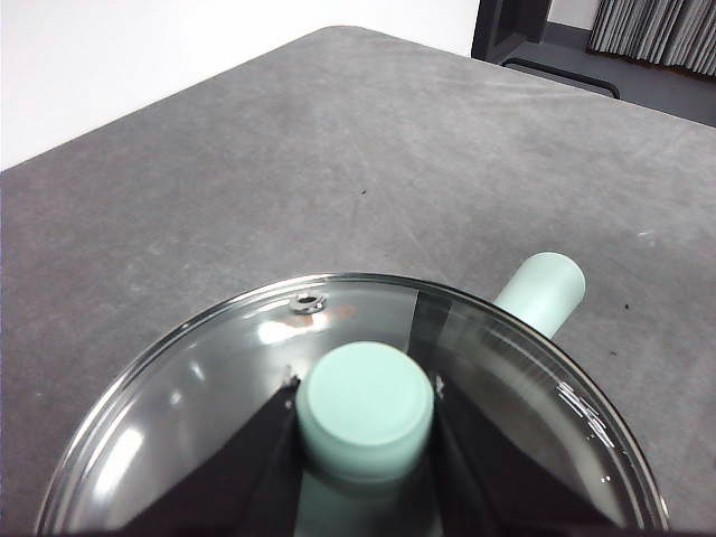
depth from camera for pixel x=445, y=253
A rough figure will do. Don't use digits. forty-three centimetres
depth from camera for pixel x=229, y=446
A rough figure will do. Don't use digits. nine centimetres
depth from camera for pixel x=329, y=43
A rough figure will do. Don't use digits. seventy-five centimetres
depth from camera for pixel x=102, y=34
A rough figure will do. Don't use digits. fifty centimetres
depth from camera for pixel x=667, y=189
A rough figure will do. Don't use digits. fifty-two centimetres
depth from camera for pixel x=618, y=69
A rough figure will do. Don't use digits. two hundred eighty centimetres
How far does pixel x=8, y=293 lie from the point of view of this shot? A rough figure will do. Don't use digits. thirty-seven centimetres
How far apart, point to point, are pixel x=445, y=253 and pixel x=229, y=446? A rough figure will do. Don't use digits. thirty-five centimetres
